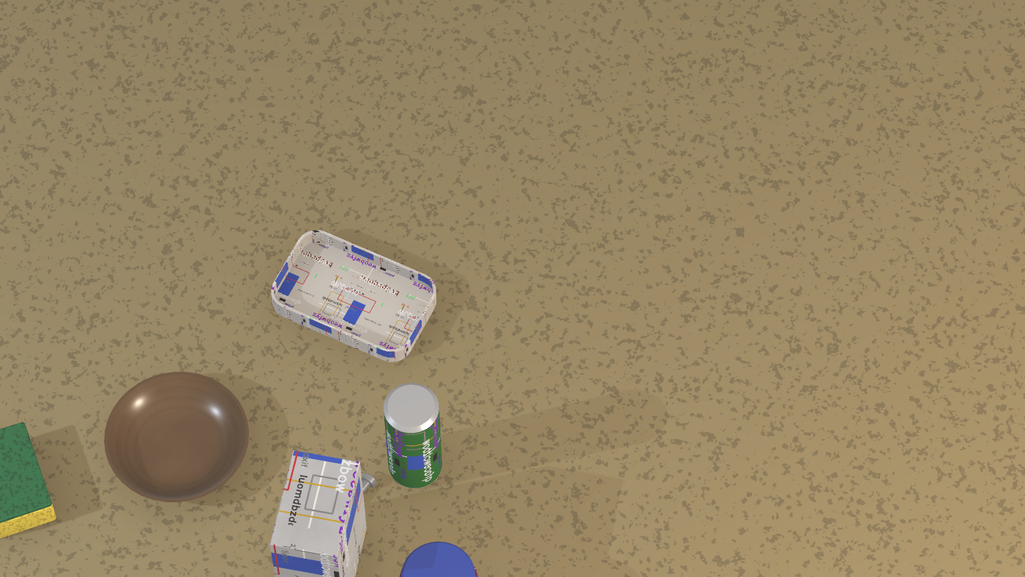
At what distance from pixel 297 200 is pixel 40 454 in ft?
1.24

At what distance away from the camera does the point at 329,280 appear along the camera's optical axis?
343.3cm

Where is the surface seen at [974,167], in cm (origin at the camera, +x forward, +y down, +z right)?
(349.6, -12.5, 47.7)

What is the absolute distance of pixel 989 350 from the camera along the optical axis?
11.141 feet

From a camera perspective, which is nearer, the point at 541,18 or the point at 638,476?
the point at 638,476

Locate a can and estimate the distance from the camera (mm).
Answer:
(413, 435), 3216 mm

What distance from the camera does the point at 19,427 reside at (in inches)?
130.53

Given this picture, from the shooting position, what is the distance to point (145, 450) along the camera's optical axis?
10.967 feet

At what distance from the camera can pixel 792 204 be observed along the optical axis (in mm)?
3476

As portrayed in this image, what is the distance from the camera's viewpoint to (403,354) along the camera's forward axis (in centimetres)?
338.6

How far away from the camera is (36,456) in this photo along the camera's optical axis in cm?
334.5

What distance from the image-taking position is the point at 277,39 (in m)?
3.57

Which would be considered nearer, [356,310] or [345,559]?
[345,559]

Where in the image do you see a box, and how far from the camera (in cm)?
[319,518], 314.5 cm

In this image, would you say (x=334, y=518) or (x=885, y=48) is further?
(x=885, y=48)

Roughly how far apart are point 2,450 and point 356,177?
47.3 cm

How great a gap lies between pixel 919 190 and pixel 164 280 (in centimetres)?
78.0

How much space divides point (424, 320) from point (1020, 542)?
63.0cm

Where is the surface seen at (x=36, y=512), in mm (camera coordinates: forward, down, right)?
(3282, 217, -461)
